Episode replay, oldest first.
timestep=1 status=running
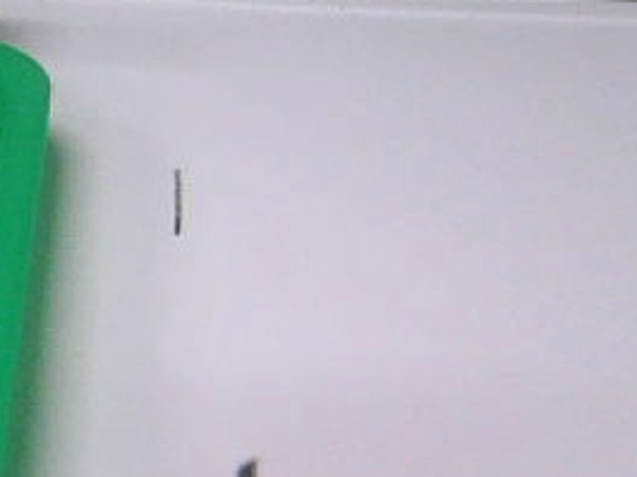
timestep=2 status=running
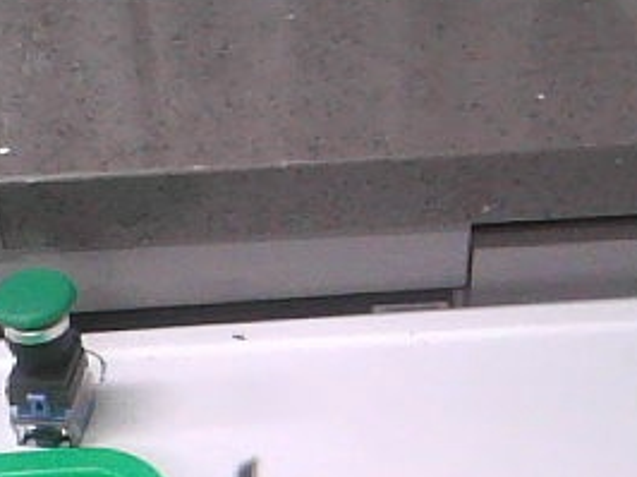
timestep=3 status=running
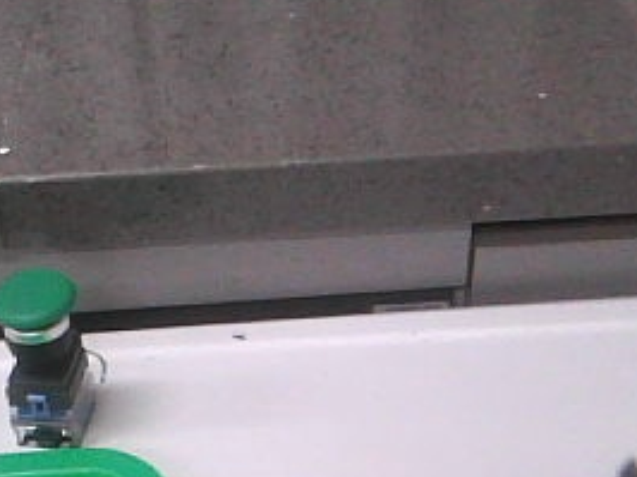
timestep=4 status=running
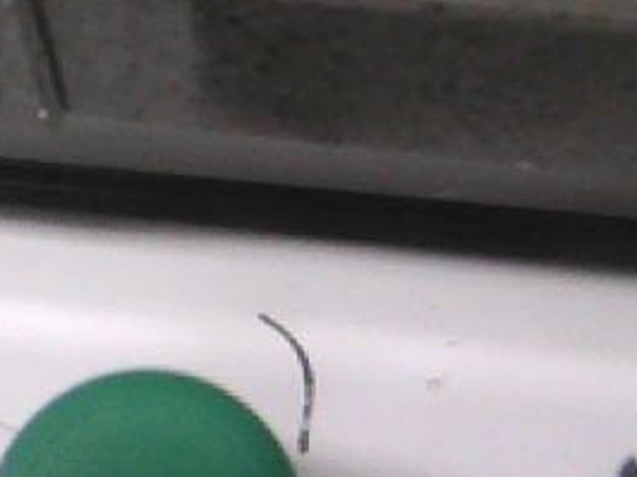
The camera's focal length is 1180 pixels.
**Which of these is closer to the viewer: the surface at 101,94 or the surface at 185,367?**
the surface at 101,94

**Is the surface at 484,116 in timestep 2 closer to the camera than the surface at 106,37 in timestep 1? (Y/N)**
N

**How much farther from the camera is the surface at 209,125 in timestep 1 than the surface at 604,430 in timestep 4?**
201 mm

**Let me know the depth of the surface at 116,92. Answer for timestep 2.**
595 mm

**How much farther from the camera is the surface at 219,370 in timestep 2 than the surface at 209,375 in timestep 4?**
339 mm

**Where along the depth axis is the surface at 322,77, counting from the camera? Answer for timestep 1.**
459 mm

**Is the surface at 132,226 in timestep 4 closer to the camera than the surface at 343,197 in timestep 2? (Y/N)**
Y

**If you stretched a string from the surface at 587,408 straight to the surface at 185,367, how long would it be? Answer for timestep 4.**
74 mm

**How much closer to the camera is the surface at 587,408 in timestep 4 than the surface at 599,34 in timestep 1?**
291 mm

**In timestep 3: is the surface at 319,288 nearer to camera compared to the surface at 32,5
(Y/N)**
Y

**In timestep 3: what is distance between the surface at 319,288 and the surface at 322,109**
89 mm

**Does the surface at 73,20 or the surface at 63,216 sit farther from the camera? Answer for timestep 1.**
the surface at 73,20

